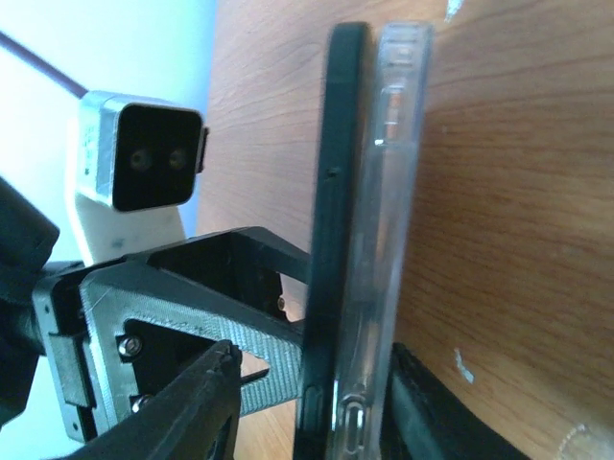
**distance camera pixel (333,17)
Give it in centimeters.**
20.0 centimeters.

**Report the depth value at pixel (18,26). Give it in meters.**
0.454 meters.

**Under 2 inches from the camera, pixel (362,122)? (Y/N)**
N.

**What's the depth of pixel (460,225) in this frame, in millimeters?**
120 millimeters.

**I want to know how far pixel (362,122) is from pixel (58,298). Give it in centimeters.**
12.1 centimeters.

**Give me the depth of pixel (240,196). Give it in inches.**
13.4 inches.

